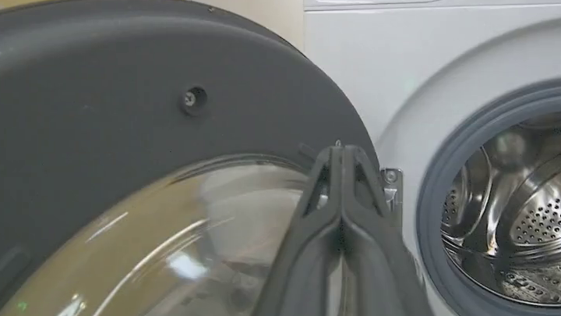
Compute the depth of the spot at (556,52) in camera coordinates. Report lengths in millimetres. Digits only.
331

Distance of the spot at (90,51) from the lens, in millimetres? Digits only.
176

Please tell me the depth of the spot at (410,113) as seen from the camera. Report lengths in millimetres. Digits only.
406

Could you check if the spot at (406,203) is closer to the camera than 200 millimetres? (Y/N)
N

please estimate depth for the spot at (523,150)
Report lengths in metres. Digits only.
0.694

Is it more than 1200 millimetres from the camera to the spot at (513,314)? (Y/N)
N

